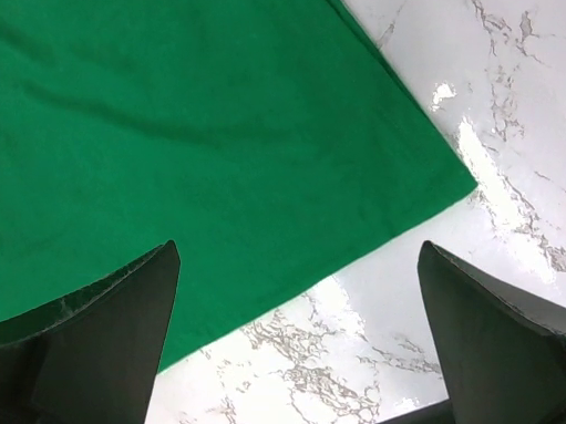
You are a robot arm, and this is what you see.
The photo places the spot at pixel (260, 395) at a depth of 29.9 cm.
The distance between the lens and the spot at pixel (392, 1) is 20.6 cm.
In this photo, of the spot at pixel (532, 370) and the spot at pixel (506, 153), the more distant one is the spot at pixel (506, 153).
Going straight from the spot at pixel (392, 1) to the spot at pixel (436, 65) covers 3.8 cm.
